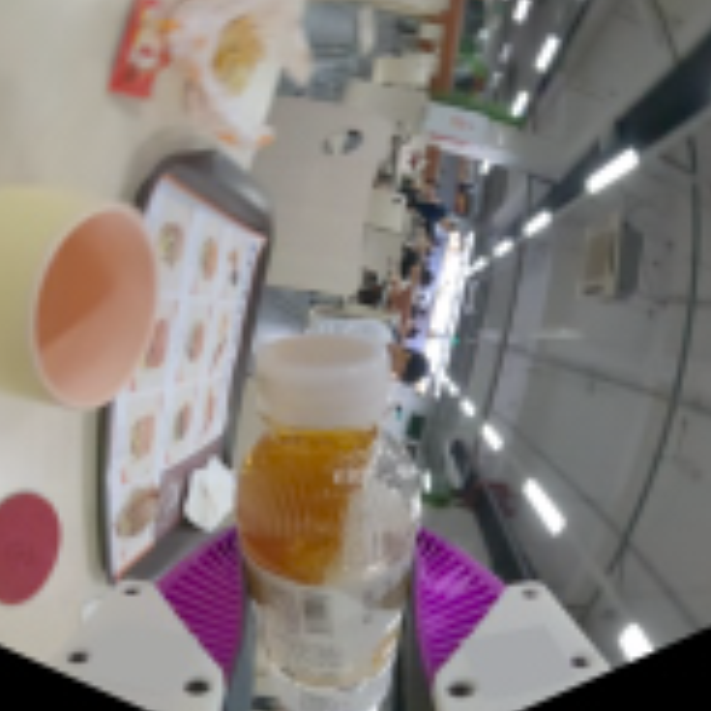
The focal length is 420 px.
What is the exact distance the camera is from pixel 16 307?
10.6 centimetres

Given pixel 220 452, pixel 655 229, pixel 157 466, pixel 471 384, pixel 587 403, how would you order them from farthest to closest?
pixel 471 384, pixel 587 403, pixel 655 229, pixel 220 452, pixel 157 466

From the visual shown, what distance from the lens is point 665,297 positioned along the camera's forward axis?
3454mm

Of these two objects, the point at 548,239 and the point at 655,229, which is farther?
the point at 548,239

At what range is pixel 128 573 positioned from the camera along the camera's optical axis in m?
0.33

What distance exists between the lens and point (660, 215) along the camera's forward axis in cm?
350.6

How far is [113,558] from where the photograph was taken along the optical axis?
0.30 metres

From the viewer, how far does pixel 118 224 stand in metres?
0.15

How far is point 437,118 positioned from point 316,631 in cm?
754.5

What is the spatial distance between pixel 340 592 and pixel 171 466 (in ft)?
1.21

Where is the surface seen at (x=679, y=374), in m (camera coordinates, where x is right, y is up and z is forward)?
(3.058, -0.155, 3.077)

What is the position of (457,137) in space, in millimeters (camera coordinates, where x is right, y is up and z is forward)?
(1754, 3685, 6350)

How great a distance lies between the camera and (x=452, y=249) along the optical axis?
7835 mm

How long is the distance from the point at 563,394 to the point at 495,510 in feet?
7.15

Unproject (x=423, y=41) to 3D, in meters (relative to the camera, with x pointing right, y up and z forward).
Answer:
(1.177, 5.135, 5.399)

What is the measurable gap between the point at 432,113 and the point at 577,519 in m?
6.48

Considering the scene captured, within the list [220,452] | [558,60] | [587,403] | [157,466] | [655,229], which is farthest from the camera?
[558,60]

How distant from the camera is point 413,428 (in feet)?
28.27

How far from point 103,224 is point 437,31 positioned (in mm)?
7519

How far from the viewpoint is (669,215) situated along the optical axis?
131.82 inches

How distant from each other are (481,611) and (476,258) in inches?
328.56

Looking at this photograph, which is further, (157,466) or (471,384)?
(471,384)

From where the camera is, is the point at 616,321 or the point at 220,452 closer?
the point at 220,452
